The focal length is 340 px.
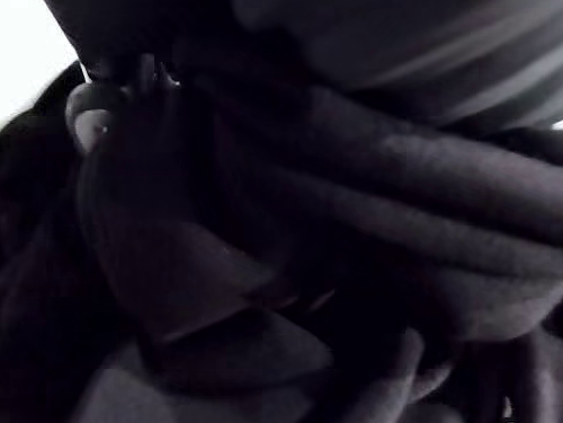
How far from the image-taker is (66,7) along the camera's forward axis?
0.240ft

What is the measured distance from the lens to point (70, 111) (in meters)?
0.093

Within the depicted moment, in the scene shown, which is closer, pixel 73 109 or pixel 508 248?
pixel 508 248

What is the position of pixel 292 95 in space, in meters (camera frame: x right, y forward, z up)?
(0.002, 0.064, 0.022)

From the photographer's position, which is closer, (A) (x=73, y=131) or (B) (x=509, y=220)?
(B) (x=509, y=220)

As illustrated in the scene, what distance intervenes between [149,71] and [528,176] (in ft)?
0.267

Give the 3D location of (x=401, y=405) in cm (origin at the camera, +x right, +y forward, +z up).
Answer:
(2.8, 7.9, -4.5)

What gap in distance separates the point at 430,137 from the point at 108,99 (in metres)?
0.080

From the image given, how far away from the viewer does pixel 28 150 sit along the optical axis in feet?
0.401

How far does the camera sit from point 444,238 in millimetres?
64

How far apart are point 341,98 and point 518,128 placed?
1.35 inches

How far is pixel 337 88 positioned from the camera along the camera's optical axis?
2.51 inches

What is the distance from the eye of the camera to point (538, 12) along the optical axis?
0.165 ft

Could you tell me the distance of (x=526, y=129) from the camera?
0.066 m

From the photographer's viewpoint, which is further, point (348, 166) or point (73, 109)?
point (73, 109)

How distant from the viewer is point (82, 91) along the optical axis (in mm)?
91

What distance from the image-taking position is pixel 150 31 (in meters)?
0.073

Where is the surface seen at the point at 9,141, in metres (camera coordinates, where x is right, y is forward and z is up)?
(-0.100, 0.122, 0.026)

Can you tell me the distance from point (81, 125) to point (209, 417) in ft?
0.274

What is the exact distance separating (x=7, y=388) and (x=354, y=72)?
0.120 meters
